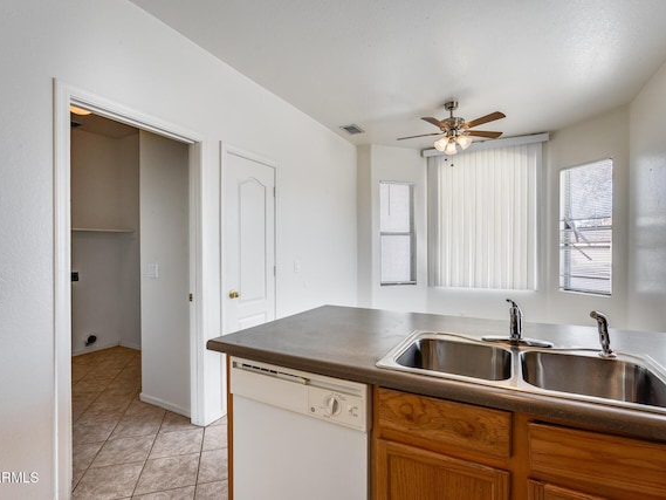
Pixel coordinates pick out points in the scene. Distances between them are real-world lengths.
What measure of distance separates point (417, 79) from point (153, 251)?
2611 millimetres

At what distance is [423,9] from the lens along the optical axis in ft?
6.46

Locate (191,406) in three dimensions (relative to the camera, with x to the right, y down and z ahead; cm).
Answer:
(-105, 116, 245)

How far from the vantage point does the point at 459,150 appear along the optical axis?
4.56m

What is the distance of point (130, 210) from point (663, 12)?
17.4 feet

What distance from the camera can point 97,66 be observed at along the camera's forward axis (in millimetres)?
1736

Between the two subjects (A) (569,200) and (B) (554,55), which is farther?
(A) (569,200)

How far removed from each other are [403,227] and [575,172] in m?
2.10

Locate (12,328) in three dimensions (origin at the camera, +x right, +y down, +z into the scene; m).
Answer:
(-1.39, 0.34, 1.43)

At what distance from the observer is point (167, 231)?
2.66 meters

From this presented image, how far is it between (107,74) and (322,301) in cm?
287

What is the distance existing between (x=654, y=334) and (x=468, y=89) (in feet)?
7.68

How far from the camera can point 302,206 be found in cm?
354

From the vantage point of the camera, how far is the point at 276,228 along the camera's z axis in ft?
10.3

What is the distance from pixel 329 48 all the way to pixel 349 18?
34 centimetres

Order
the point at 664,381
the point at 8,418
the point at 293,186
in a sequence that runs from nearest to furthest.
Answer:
the point at 664,381 → the point at 8,418 → the point at 293,186

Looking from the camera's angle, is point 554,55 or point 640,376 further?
point 554,55

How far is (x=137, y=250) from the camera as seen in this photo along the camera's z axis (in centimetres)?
436

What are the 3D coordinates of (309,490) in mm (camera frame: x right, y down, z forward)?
(-84, 855, 1185)

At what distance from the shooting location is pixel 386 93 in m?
3.03

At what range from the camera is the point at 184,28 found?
211 cm

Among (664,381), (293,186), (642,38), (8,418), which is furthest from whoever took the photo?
(293,186)
